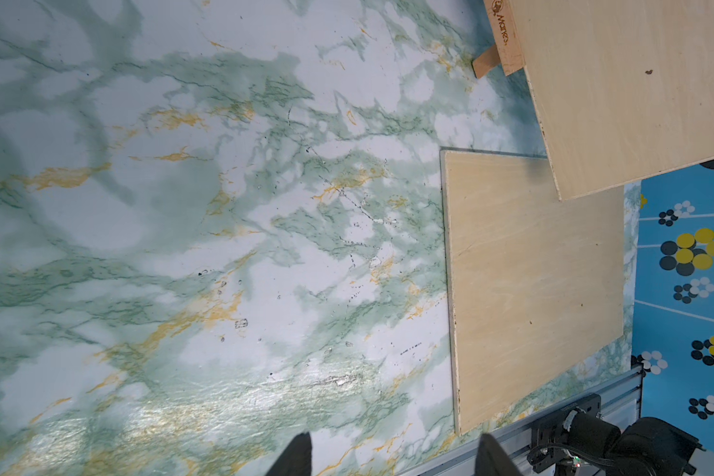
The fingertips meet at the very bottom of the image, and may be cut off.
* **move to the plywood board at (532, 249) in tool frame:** 200 mm to the right, 89 mm down and 345 mm forward
